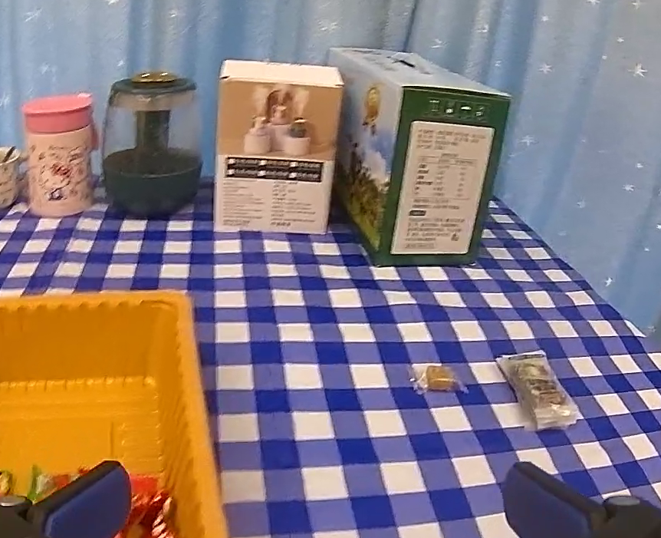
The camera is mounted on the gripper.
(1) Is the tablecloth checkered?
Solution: Yes, it is.
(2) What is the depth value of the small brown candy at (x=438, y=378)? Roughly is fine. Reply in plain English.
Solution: 464 mm, roughly.
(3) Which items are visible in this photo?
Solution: The photo shows a yellow-orange tray holding colorful wrapped items, two boxes, a pink-lidded container, a dark container with a clear upper part, part of a cup, and two small wrapped items on a checkered tablecloth in front of a blue curtain.
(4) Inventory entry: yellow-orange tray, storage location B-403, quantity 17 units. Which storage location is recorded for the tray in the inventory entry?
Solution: B-403
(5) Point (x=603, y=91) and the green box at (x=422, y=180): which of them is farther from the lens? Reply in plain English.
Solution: Point (x=603, y=91) is more distant.
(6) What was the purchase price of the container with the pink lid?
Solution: The price of the container cannot be determined from the photo.
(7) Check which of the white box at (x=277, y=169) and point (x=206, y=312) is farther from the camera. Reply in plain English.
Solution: The white box at (x=277, y=169) is further away.
